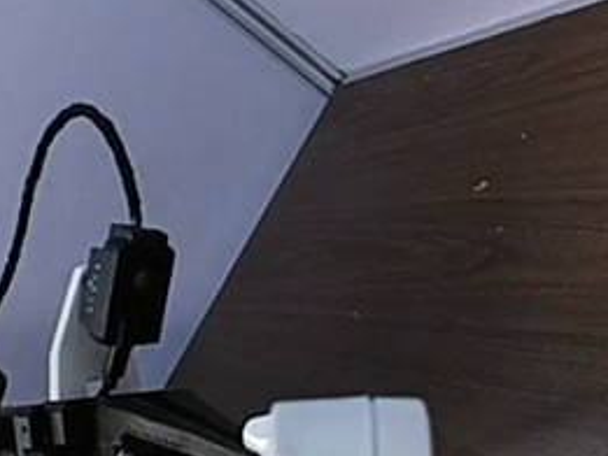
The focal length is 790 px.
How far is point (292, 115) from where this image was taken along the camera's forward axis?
987 millimetres

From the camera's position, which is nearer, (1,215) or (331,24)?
(1,215)

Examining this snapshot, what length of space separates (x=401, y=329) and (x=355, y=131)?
0.317m

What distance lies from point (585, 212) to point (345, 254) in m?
0.256

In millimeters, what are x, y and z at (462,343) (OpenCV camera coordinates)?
(101, 75, 499)

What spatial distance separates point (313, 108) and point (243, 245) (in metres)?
0.201

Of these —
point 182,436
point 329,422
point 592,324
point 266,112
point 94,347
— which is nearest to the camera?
point 329,422

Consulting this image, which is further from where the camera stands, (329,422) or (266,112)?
(266,112)

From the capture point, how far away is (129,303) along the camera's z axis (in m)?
0.349

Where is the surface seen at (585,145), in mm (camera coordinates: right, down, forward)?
(190, -53, 507)

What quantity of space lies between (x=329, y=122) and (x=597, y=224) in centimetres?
47.6

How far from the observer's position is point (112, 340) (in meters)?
0.348

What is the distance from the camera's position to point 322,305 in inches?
26.23

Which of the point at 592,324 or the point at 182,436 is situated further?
the point at 592,324

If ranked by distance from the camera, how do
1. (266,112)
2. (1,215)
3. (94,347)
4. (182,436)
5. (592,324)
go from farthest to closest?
(266,112) → (1,215) → (592,324) → (94,347) → (182,436)

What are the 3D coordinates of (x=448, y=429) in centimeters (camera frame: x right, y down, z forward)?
(8.6, 12.3, 46.4)

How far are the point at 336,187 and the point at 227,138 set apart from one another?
0.216 meters

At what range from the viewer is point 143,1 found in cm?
89.8

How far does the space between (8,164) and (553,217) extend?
58.1 centimetres

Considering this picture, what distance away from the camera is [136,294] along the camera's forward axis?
13.78 inches

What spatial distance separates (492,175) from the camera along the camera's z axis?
0.578 m

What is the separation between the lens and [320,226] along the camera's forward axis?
0.760m

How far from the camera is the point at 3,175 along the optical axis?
0.813 m
